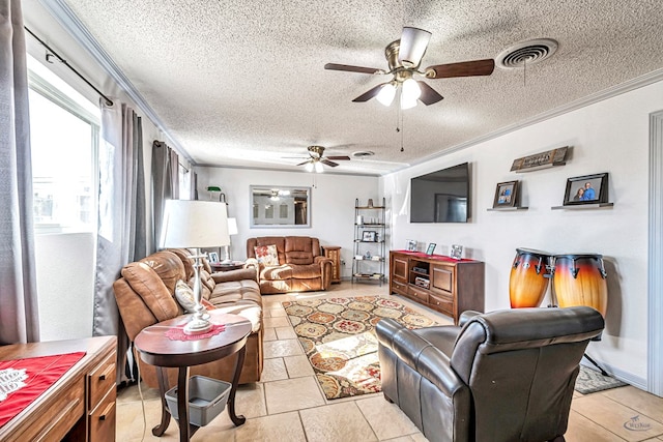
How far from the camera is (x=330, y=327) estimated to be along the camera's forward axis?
12.0ft

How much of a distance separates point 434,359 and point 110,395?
153cm

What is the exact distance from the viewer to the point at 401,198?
20.1ft

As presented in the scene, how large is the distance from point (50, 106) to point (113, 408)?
1.72 m

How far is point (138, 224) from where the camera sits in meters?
2.64

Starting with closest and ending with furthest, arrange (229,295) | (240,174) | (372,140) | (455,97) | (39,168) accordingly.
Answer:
1. (39,168)
2. (455,97)
3. (229,295)
4. (372,140)
5. (240,174)

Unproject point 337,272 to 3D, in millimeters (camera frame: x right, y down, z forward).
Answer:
(119, 1081, 6281)

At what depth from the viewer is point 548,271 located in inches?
108

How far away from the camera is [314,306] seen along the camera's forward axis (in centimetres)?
455

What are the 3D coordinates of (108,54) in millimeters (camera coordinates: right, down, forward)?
(-1531, -1144, 2064)

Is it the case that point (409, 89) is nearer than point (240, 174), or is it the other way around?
point (409, 89)

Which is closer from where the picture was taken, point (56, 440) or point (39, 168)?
point (56, 440)

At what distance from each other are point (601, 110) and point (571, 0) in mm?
1641

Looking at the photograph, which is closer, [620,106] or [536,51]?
[536,51]

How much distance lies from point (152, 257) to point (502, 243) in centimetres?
379

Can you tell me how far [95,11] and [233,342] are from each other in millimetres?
1980

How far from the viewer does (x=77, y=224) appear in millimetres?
2090

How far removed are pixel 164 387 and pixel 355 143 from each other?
11.6ft

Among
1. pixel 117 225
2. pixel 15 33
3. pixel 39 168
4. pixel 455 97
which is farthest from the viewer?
pixel 455 97

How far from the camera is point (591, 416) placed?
6.63 ft

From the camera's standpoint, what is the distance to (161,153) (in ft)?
10.6

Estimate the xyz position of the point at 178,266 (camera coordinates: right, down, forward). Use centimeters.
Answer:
(-140, 42, 276)

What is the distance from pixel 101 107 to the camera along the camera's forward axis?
2.12 meters
